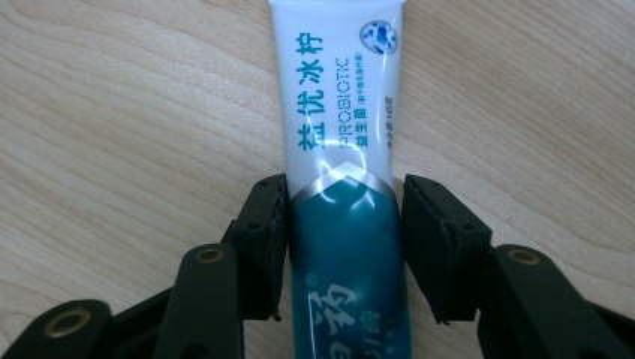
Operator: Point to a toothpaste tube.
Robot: (340, 150)
